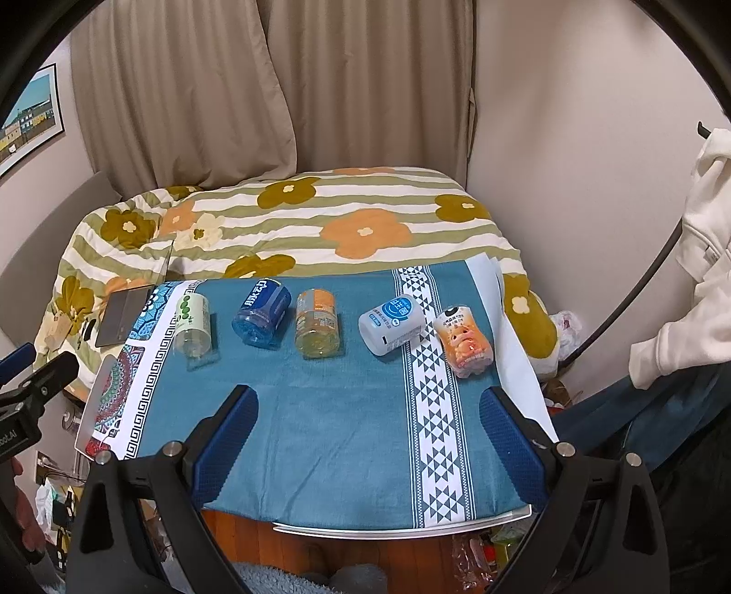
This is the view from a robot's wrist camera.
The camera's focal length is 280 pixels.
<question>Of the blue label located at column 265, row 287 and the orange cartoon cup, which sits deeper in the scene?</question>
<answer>blue label</answer>
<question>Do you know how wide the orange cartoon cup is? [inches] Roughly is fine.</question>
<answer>2</answer>
